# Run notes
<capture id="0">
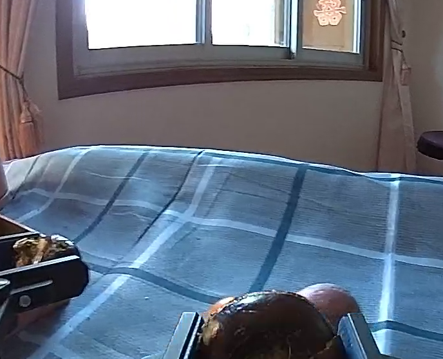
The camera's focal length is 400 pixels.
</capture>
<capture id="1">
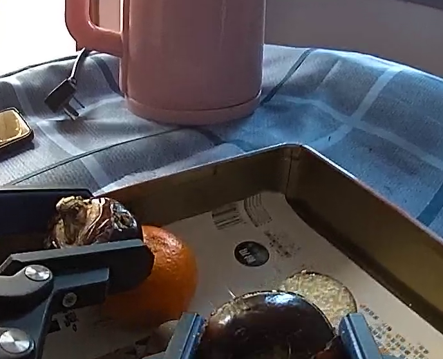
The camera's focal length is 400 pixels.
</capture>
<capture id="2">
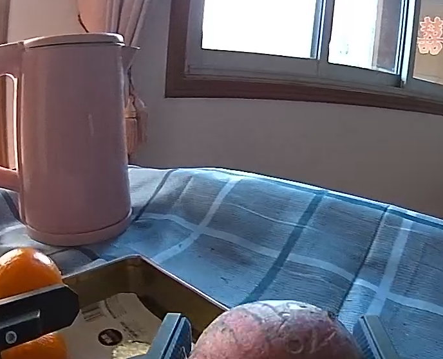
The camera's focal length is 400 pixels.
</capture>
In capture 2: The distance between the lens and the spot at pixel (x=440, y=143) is 1.83 m.
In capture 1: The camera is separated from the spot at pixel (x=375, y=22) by 1.10 m.
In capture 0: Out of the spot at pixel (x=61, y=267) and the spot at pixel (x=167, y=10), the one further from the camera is the spot at pixel (x=167, y=10).
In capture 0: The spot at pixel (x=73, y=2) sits 1.15 m from the camera.
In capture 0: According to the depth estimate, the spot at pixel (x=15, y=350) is 0.23 m from the camera.
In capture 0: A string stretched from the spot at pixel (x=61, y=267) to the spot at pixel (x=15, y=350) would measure 0.12 m.
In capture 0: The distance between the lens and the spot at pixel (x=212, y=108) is 1.58 m.
